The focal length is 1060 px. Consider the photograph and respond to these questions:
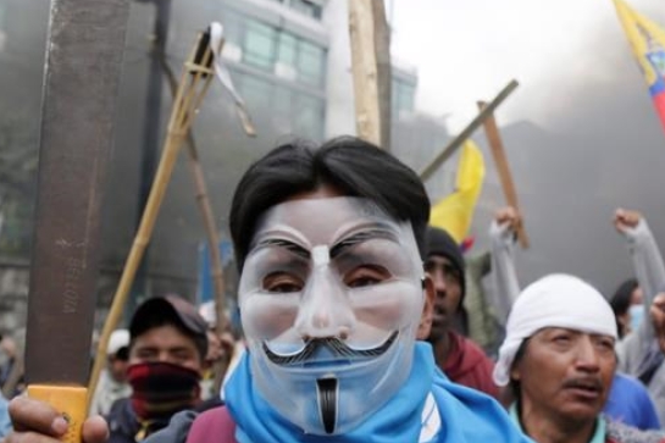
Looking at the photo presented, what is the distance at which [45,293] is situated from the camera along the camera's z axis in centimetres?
153

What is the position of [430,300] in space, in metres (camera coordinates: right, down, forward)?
(0.18, 0.14, 1.90)

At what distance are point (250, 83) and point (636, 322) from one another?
22225 millimetres

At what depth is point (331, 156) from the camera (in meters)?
1.67

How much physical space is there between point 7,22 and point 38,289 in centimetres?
1507

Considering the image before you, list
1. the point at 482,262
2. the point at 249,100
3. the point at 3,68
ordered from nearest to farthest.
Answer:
the point at 482,262 < the point at 3,68 < the point at 249,100

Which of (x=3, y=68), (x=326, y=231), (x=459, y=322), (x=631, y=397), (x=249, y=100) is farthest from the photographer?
(x=249, y=100)

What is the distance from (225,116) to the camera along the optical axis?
61.5 ft

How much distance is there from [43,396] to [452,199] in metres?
5.12

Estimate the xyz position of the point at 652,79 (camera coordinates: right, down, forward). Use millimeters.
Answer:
(1746, -771, 5648)

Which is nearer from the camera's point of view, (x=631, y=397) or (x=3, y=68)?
(x=631, y=397)

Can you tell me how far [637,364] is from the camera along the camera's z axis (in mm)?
5148

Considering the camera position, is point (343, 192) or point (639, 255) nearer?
point (343, 192)

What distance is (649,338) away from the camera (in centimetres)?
507

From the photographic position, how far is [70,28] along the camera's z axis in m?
1.58

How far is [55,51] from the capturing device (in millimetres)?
1565

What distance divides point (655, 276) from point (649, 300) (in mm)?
287

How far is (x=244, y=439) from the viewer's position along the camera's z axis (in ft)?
5.35

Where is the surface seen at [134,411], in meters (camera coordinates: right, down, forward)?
(-0.72, 0.69, 3.97)

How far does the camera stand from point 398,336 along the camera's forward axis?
5.28ft

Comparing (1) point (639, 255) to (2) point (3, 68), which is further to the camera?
(2) point (3, 68)

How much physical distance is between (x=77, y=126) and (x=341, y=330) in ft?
1.60

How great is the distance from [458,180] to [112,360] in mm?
2401
